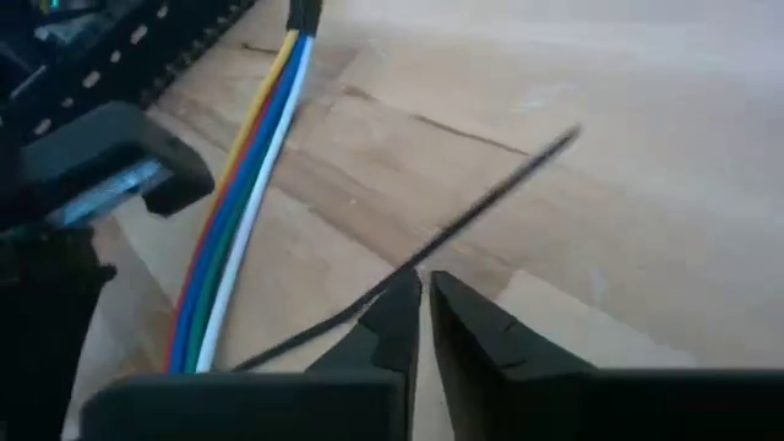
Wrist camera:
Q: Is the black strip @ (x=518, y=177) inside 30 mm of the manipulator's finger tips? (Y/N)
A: N
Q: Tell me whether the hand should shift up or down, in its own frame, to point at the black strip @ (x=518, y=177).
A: up
